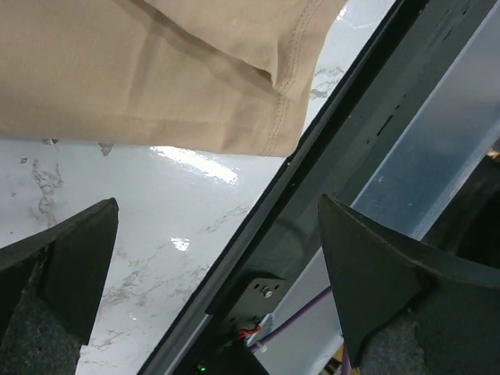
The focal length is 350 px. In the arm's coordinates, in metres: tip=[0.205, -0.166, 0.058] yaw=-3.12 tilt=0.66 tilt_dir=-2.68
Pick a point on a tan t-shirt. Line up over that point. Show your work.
Tan t-shirt: pixel (106, 36)
Where the gripper would land: (157, 149)
Gap right in the image ≈ -0.017 m
Gap up in the image ≈ 0.063 m
Image right, in the arm's axes = (cos(yaw), sin(yaw)) = (cos(-3.12), sin(-3.12)) = (-1.000, -0.022)
Image up, in the arm's axes = (-sin(yaw), cos(yaw)) = (0.022, -1.000)
Move = gap right × image right + gap up × image up = -0.017 × (-1.000, -0.022) + 0.063 × (0.022, -1.000) = (0.018, -0.063) m
New position = tip + move = (0.205, -0.166) + (0.018, -0.063) = (0.223, -0.229) m
Distance to move = √(0.018² + (-0.063)²) = 0.066 m
Lined up before moving (within 0.02 m)? 0.066 ≥ 0.02, so no
